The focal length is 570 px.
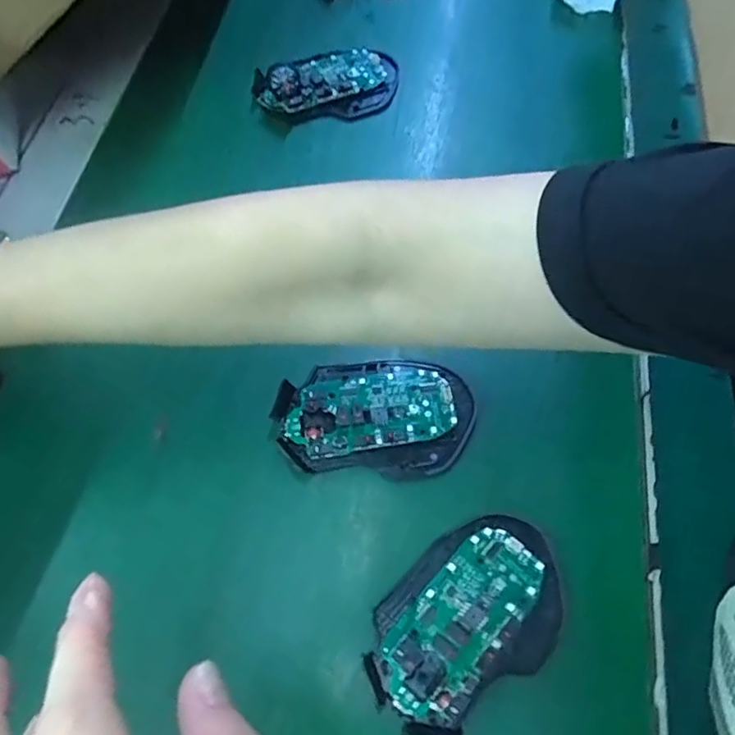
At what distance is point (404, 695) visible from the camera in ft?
0.900

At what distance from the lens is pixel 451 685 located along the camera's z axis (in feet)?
0.895

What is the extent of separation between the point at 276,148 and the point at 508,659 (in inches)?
15.12

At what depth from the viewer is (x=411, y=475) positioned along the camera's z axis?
333 millimetres

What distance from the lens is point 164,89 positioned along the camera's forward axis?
0.478 m

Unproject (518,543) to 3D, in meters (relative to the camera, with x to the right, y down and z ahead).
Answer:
(0.079, 0.093, 0.301)

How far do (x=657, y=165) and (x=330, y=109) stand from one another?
1.058 feet

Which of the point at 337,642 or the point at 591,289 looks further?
the point at 337,642

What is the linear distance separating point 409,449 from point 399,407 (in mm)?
26

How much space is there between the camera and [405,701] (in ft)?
0.895

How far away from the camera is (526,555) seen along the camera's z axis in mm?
300

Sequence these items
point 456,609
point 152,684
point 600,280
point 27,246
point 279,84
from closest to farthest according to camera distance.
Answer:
point 600,280, point 27,246, point 456,609, point 152,684, point 279,84

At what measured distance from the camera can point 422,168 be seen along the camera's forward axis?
1.402ft

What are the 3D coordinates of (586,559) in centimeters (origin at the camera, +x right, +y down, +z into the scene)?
(13.1, 11.5, 34.2)

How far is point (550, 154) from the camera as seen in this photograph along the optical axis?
62.1 cm

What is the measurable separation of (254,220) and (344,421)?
0.148 meters

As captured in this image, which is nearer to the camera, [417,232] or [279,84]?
[417,232]

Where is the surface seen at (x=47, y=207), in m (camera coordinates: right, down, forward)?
(-0.224, -0.112, 0.400)

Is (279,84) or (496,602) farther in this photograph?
(279,84)

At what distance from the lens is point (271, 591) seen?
1.181 ft

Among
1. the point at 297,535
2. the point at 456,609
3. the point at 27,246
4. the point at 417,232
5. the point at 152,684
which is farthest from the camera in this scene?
the point at 297,535

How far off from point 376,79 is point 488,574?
37.2 centimetres

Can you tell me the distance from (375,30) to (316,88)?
0.378 feet
